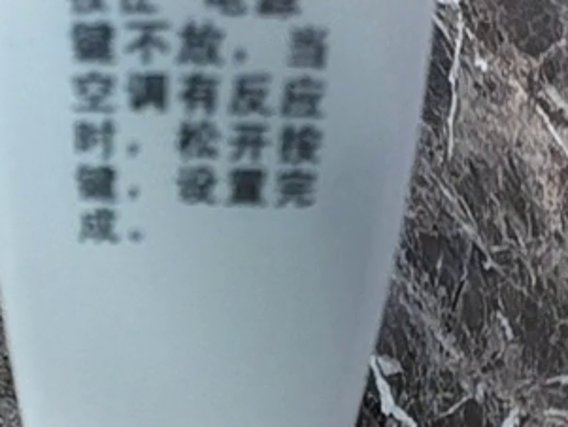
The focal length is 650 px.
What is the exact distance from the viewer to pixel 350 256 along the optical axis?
4.4 cm

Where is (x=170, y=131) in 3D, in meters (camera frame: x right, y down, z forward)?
(-0.007, -0.005, 0.037)

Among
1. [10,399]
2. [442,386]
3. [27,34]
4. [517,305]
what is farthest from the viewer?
[517,305]

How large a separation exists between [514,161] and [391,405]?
14.2cm

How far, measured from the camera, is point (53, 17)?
3.3cm

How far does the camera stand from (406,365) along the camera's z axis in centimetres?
27.9

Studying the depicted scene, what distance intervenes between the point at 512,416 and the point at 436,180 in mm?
120

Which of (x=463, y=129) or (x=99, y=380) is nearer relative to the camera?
(x=99, y=380)

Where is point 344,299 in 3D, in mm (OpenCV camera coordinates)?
(4, 6, 45)

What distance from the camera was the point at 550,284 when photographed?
317mm

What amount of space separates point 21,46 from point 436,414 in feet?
0.912

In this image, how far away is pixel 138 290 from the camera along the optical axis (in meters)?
0.042

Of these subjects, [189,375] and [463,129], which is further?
[463,129]

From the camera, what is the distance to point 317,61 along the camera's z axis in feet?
0.121

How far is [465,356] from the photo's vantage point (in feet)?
0.953

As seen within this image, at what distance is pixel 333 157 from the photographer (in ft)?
0.131

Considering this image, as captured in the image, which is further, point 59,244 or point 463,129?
point 463,129

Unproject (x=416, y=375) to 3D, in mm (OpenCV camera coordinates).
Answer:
(60, 71, 280)

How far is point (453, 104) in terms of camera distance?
0.321 meters

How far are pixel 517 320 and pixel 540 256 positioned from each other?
0.122ft

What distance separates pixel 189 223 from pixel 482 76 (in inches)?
12.66

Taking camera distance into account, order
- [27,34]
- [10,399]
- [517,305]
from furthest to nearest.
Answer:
[517,305], [10,399], [27,34]

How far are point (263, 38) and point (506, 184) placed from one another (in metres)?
0.308
